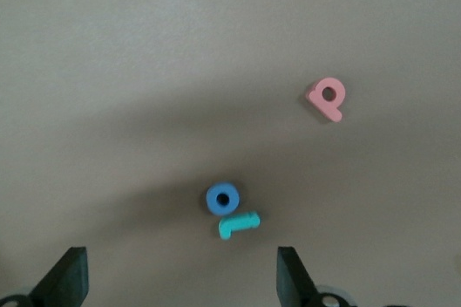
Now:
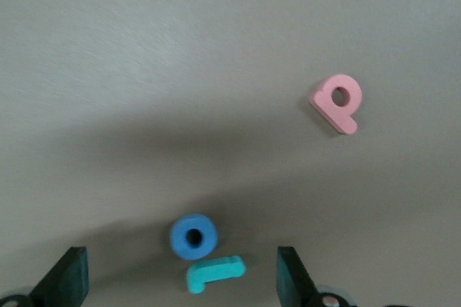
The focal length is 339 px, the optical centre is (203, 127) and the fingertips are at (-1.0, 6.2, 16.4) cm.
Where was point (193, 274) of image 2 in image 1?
[222, 225]
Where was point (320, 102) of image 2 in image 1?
[313, 99]
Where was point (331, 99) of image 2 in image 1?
[322, 96]
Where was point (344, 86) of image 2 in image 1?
[332, 86]
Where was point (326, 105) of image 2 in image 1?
[318, 101]
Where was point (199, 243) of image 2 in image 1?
[227, 203]
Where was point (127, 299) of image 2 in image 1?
[176, 243]
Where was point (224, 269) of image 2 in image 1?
[245, 222]
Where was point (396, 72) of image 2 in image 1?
[373, 74]
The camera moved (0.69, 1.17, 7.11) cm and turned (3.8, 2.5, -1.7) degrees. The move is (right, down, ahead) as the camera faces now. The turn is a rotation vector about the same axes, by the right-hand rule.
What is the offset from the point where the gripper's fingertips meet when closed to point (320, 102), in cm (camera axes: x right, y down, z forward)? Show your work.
Same point in image 1: (313, 99)
Lens distortion: small
Without the rotation = (313, 99) rotated by (-3.8, -2.5, 1.7) degrees = (297, 125)
Disparity in x = 297 - 320 = -23 px
Pixels from centre = 297 - 203 = 94 px
Depth = (focal length * move right - pixels from centre * move ahead) / disparity = (339 * 0.69 - 94 * 7.11) / (-23) = (233.91 - 668.34) / (-23) = -434.43 / (-23) = 18.9 cm
Right of the camera = (x - centre x) * depth / focal length = (320 - 203) * 18.9 / 339 = 6.5 cm
Down from the camera = (y - centre y) * depth / focal length = (102 - 127) * 18.9 / 339 = -1.4 cm
From the fingertips = (right, down, depth) - fingertips = (6.5, -1.4, 18.9) - (-1.0, 6.2, 16.4) = (7.5, -7.6, 2.5) cm
Between the fingers? no
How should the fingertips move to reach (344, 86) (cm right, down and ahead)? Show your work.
Same point in image 1: (332, 86)
Lens distortion: small
Without the rotation = (332, 86) rotated by (-3.8, -2.5, 1.7) degrees = (315, 113)
Disparity in x = 315 - 344 = -29 px
Pixels from centre = 315 - 203 = 112 px
Depth = (focal length * move right - pixels from centre * move ahead) / disparity = (339 * 0.69 - 112 * 7.11) / (-29) = (233.91 - 796.32) / (-29) = -562.41 / (-29) = 19.4 cm
Right of the camera = (x - centre x) * depth / focal length = (344 - 203) * 19.4 / 339 = 8.1 cm
Down from the camera = (y - centre y) * depth / focal length = (86 - 127) * 19.4 / 339 = -2.3 cm
From the fingertips = (right, down, depth) - fingertips = (8.1, -2.3, 19.4) - (-1.0, 6.2, 16.4) = (9.1, -8.5, 3.0) cm
Between the fingers? no
